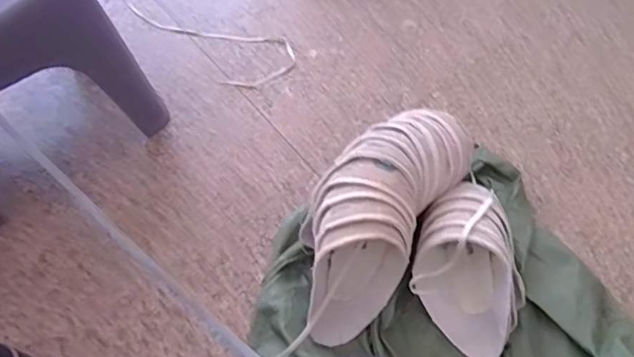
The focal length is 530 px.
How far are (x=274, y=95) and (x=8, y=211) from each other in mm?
530

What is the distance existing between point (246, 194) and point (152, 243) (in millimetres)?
182

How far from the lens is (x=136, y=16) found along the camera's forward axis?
1236 mm

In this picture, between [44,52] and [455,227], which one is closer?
[455,227]

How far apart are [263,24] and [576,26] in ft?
2.364

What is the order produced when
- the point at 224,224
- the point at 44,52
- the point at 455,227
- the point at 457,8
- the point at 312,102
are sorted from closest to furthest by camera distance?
the point at 455,227 < the point at 44,52 < the point at 224,224 < the point at 312,102 < the point at 457,8

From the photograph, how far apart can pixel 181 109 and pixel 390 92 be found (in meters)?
0.423

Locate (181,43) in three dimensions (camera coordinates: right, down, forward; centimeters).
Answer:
(-28.1, -28.3, 120.4)

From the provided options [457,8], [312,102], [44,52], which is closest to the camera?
[44,52]

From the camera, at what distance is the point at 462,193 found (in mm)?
850

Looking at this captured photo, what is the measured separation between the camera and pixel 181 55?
3.903 ft

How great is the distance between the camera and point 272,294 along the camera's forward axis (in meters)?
0.848

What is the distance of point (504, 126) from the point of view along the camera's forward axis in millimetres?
1063

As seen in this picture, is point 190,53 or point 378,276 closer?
point 378,276

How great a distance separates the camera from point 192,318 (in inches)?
34.85

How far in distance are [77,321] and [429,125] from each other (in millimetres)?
646

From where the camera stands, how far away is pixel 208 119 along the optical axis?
1.098 metres

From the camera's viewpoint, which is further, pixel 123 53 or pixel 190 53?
pixel 190 53

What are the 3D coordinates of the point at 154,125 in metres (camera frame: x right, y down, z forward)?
(-0.305, -0.097, 1.071)

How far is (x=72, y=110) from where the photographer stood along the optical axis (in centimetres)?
115.9

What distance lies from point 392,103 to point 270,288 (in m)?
0.475

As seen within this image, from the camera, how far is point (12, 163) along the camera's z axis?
1059 mm

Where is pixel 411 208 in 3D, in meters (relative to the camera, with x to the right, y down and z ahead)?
(0.146, 0.046, 0.799)
